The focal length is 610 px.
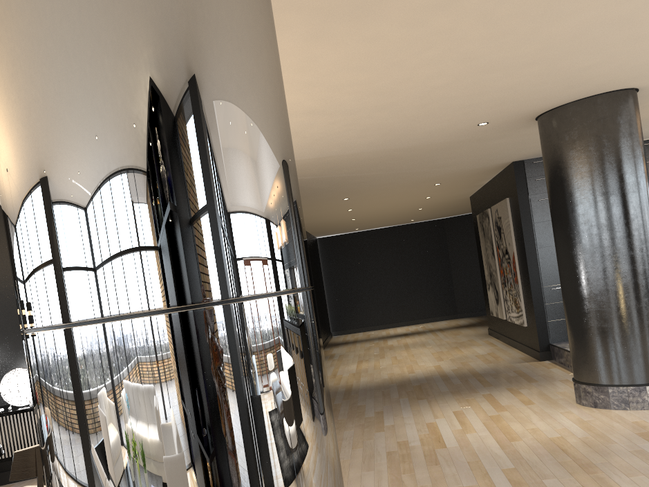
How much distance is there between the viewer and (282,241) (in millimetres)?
1050

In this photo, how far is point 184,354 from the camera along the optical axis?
88cm

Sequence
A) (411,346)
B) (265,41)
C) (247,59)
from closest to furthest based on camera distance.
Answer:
(247,59) → (265,41) → (411,346)

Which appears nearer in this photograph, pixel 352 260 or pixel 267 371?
pixel 267 371

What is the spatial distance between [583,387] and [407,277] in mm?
11001

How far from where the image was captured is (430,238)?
54.3ft

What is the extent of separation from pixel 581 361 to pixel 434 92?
2.87m

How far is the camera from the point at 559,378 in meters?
6.92

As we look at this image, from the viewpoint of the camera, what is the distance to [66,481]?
3.05 ft

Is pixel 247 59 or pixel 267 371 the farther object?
pixel 247 59

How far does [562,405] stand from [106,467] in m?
5.61

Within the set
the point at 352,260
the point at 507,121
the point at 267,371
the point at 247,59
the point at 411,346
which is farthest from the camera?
the point at 352,260

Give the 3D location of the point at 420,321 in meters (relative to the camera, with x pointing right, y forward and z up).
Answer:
(2.61, 16.43, -2.11)

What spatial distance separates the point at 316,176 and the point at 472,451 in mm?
3704

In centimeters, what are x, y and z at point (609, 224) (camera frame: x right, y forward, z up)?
(246, 529, 16)

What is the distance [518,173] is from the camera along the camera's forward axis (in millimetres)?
8345

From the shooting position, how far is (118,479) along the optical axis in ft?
2.85

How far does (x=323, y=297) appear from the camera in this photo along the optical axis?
15969mm

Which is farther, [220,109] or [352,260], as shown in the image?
[352,260]

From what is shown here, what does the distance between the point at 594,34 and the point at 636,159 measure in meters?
1.85

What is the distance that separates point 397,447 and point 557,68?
3.22 m

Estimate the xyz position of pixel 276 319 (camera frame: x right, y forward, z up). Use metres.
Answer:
(-0.08, 0.99, -0.12)

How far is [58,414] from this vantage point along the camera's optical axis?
93 centimetres
